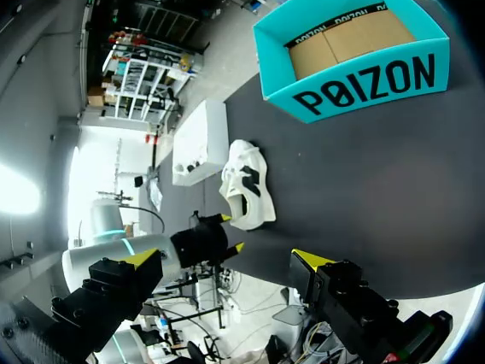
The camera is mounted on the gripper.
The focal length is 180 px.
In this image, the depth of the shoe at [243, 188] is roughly 47.8 centimeters.
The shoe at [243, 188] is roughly 13.7 centimeters across.
